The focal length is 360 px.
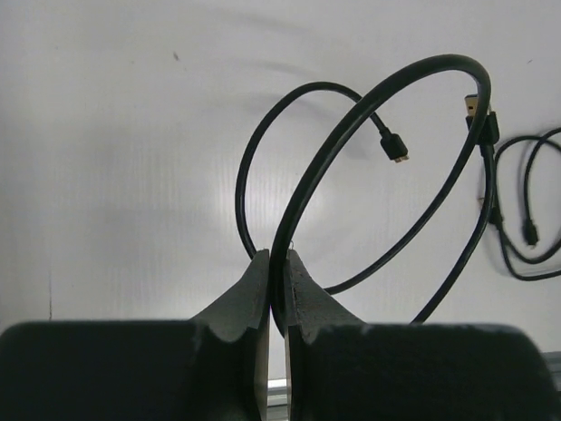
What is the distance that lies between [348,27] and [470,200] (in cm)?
21.0

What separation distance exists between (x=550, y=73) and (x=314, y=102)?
27.7cm

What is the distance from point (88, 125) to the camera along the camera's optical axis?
267mm

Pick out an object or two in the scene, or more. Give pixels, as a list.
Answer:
- black cable [442,61]

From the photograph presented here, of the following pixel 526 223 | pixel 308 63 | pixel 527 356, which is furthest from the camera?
pixel 526 223

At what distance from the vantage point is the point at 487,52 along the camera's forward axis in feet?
1.182

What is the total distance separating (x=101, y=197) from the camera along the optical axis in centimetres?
27.3

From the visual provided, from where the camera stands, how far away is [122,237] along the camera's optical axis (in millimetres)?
279

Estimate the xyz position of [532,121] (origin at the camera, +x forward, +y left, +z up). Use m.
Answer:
(0.380, -0.271, 0.096)

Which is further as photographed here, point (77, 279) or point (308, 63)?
point (308, 63)

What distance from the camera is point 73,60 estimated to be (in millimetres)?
263

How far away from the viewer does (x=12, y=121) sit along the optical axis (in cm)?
25.4

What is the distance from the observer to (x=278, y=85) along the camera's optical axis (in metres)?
0.305

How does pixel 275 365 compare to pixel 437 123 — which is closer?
pixel 275 365

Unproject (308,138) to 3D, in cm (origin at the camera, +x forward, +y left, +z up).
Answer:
(31.5, -2.3, 6.3)

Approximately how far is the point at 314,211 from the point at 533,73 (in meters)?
0.288

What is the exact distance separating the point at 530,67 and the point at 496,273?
22.3 centimetres

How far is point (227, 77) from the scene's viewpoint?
293 mm
